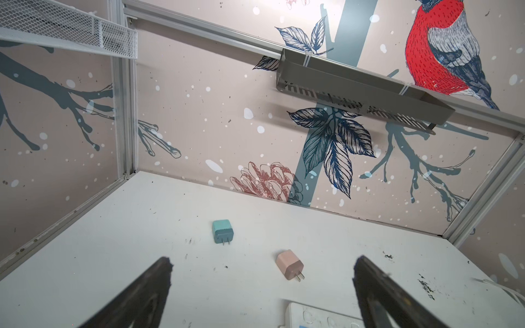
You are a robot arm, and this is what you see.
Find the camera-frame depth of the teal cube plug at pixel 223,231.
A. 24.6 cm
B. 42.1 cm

B

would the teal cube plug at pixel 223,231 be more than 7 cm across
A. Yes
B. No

B

